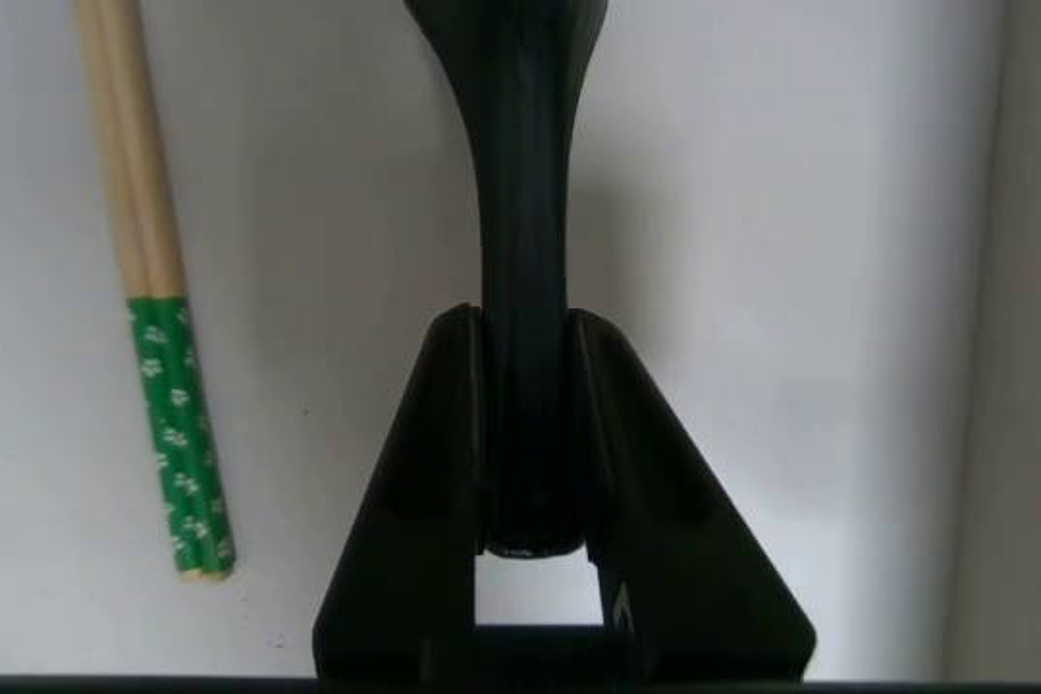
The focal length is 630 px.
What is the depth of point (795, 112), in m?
0.160
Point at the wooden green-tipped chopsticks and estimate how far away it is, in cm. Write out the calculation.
Location: (151, 288)
Edge pixels: (123, 293), (184, 283)
Apparent size = sqrt((184 - 123)^2 + (293 - 283)^2) = 62 px
Actual size ≈ 1.6 cm
Distance = focal length * actual size / apparent size = 630 * 1.6 / 62 = 16.3 cm
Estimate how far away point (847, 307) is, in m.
0.170
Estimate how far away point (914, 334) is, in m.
0.171
